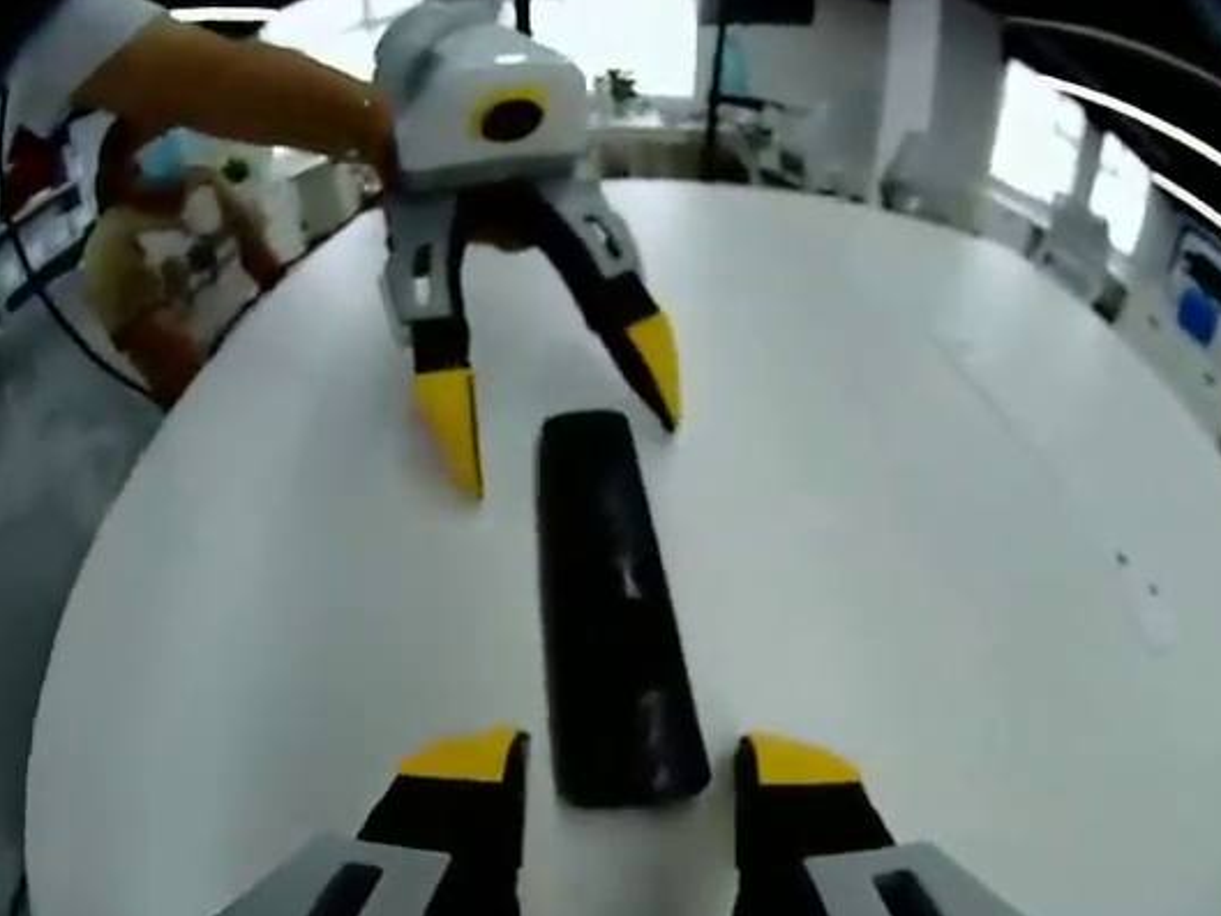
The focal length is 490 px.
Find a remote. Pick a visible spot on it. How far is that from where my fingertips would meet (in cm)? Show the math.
Where the fingertips would meet: at (665, 694), depth ~ 12.8 cm
Remote: at (608, 610), depth ~ 14.5 cm
Forward = object depth - fingertip depth = 14.5 - 12.8 = 1.7 cm
Right of the fingertips ~ -1.6 cm
Down from the fingertips ~ -2.1 cm
Total distance = sqrt(forward**2 + right**2 + down**2) = sqrt(1.7**2 + (-1.6)**2 + (-2.1)**2) = 3.1 cm
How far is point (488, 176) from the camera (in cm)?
16.5
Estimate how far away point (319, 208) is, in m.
2.720
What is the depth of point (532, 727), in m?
0.132
